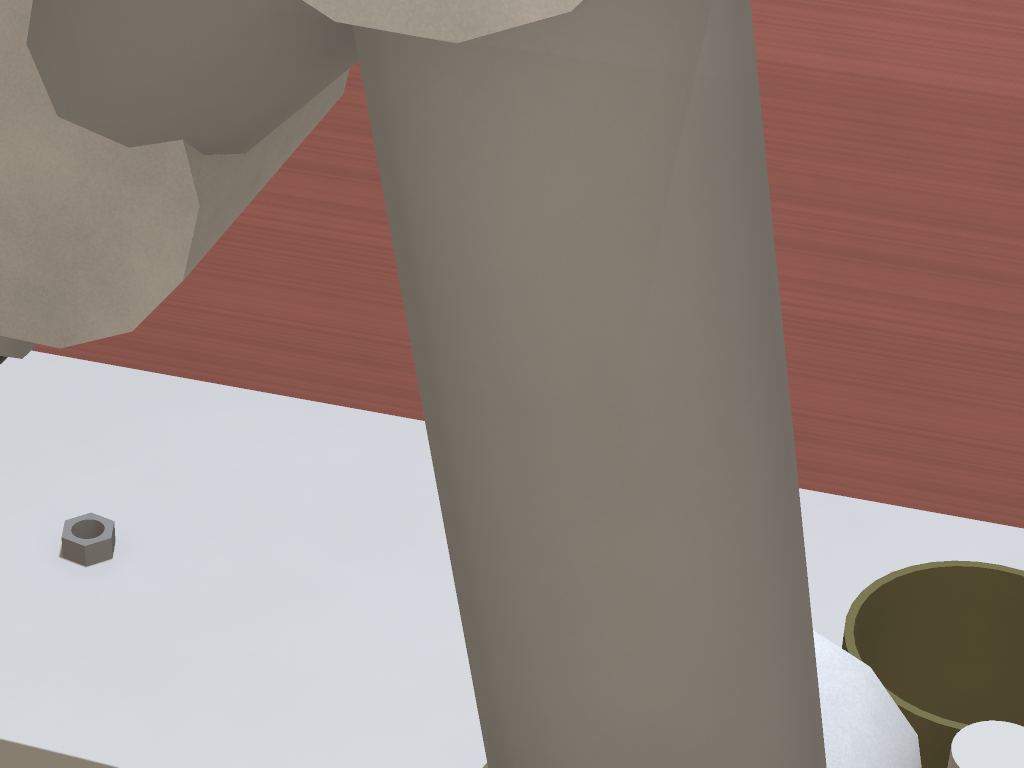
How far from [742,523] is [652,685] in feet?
0.13

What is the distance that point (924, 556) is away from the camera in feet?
3.31

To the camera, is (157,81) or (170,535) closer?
(157,81)

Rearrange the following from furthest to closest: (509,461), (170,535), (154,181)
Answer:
(170,535), (154,181), (509,461)

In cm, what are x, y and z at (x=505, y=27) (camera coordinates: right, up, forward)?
(-0.1, 6.3, 45.0)

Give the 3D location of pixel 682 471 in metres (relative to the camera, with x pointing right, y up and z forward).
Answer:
(0.035, -0.018, 0.519)

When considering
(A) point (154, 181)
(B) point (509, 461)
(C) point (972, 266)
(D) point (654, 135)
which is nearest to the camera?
(D) point (654, 135)

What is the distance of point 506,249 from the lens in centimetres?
49.4

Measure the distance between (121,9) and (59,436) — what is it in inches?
20.21

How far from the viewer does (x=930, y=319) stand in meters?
1.15

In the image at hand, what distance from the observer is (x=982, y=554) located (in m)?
1.01

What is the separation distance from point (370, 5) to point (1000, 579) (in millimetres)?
450

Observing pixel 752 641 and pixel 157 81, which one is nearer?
pixel 752 641

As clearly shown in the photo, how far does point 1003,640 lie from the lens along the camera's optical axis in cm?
85.5

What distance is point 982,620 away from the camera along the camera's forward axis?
2.800 ft

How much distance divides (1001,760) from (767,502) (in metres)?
0.23

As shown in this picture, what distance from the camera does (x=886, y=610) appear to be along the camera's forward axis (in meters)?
0.84

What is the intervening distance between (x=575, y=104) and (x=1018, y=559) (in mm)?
580

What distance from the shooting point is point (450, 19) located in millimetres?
452

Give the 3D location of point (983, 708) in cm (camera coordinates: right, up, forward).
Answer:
(16.2, -11.2, 87.2)

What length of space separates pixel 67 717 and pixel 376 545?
0.15 meters

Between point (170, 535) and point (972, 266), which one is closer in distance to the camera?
point (170, 535)

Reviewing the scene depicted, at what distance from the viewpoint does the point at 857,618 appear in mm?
822
